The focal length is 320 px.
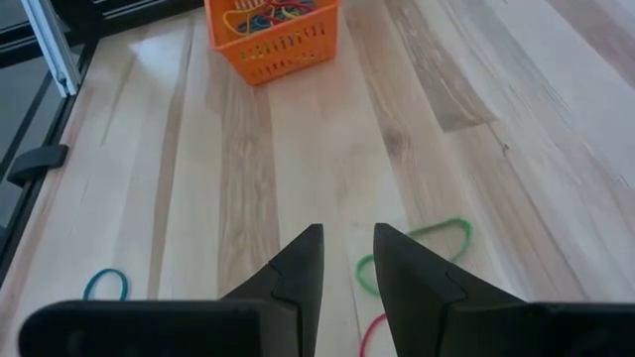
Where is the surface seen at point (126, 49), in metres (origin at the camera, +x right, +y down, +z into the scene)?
(-0.243, -0.166, 0.402)

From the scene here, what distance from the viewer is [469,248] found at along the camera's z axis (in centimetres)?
19.4

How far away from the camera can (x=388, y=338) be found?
179 millimetres

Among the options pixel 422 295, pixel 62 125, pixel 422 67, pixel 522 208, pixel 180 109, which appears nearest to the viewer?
pixel 422 295

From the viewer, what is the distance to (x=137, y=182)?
0.918 feet

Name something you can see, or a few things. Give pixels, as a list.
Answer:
- red band (370, 331)
- green band (432, 227)

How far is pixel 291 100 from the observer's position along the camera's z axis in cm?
29.2

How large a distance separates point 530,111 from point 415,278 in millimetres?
221

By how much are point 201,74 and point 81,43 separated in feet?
0.74

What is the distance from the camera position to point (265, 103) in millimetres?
297

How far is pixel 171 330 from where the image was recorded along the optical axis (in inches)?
1.42

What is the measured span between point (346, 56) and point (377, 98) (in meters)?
0.07

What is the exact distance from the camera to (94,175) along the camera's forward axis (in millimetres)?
297

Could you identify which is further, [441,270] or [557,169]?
[557,169]

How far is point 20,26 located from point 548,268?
66.9 centimetres

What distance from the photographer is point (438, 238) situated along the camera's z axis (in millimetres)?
201

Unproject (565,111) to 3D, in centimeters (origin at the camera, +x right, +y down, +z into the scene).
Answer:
(17.5, -5.0, 22.7)

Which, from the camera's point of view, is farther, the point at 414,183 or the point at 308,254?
the point at 414,183
